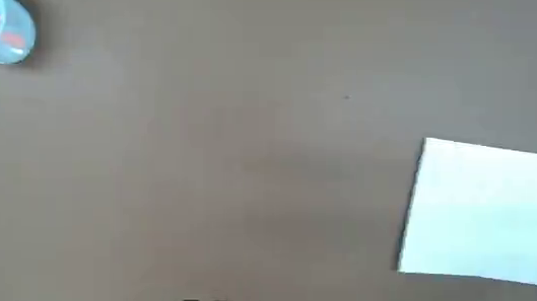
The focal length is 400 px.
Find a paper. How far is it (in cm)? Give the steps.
Location: (480, 213)
Edges: (474, 275), (487, 147)
Apparent size = sqrt((487 - 474)^2 + (275 - 147)^2) = 129 px
Physical size: about 21.0 cm
Depth = focal length * physical size / apparent size = 400 * 21.0 / 129 = 65.1 cm
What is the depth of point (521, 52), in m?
0.570
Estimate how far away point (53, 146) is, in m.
0.532
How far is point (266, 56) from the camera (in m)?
0.537
